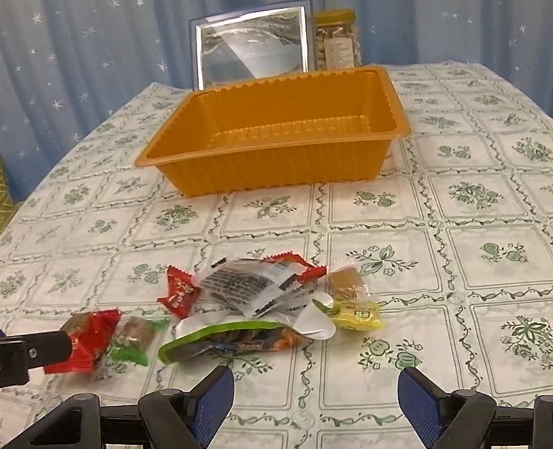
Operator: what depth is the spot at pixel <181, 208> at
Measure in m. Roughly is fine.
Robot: 0.41 metres.
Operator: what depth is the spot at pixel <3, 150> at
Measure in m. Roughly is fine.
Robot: 1.03 metres.
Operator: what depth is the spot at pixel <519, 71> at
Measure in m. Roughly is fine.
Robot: 0.78 metres.
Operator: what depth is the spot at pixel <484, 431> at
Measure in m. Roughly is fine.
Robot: 0.06 metres.
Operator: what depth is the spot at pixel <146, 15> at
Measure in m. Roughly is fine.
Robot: 0.79 metres.
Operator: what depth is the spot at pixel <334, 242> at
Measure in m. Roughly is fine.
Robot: 0.32 metres.
